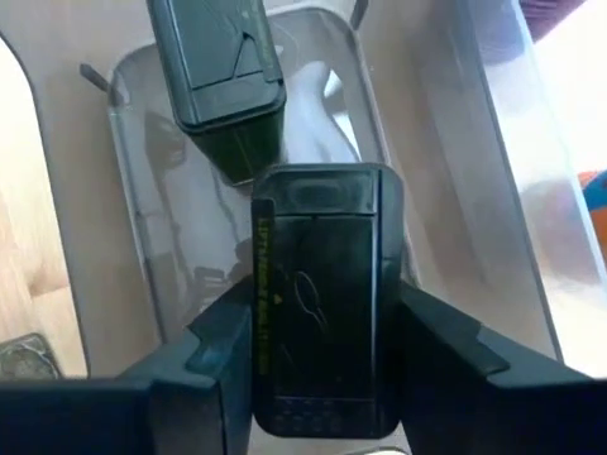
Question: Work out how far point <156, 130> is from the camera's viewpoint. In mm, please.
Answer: ~191 mm.

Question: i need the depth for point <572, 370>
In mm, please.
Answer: ~65 mm.

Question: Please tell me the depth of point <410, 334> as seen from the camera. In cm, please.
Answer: ~8.3 cm.

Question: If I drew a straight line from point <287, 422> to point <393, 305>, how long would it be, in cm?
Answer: ~3.2 cm.

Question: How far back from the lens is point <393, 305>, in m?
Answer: ~0.086 m.

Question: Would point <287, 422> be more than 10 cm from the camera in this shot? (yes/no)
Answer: No.

